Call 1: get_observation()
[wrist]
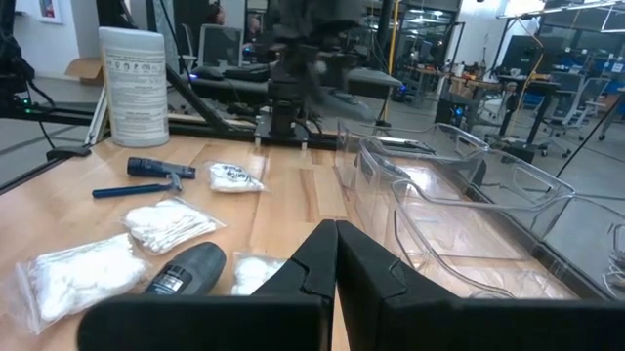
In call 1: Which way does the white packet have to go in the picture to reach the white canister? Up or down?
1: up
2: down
1
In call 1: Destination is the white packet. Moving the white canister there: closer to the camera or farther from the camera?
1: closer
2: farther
1
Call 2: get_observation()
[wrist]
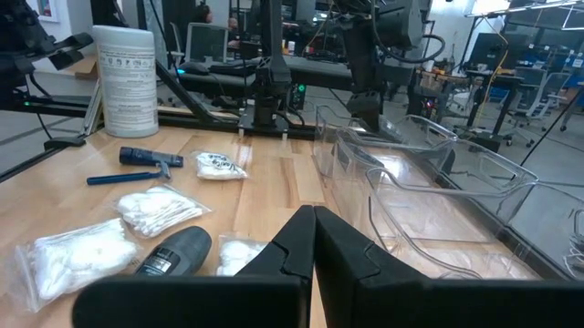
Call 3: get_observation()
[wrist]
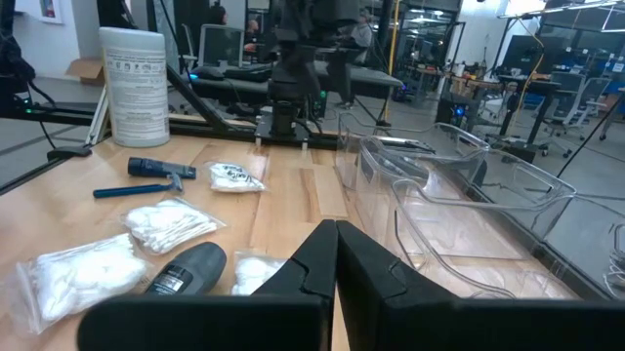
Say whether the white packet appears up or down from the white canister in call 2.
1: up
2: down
2
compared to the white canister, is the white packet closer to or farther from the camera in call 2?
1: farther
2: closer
2
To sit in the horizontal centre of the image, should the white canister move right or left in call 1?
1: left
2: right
2
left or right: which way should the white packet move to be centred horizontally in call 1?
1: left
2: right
2
